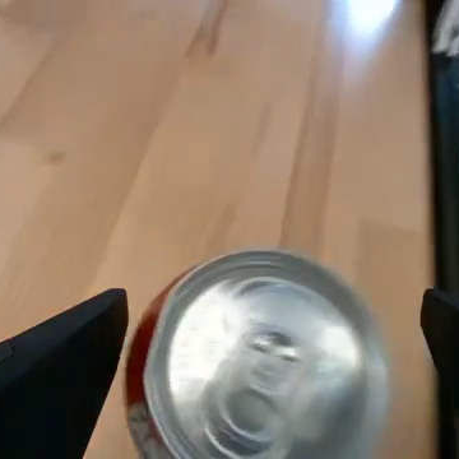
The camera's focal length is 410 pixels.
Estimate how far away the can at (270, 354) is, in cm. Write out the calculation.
True size ≈ 5.9 cm
Edges: (128, 354), (383, 354)
Apparent size = 383 − 128 = 255 px
Depth = focal length × true size ÷ apparent size = 410 × 5.9 ÷ 255 = 9.5 cm
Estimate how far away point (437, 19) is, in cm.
36.7
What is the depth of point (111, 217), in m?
0.237
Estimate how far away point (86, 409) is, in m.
0.085
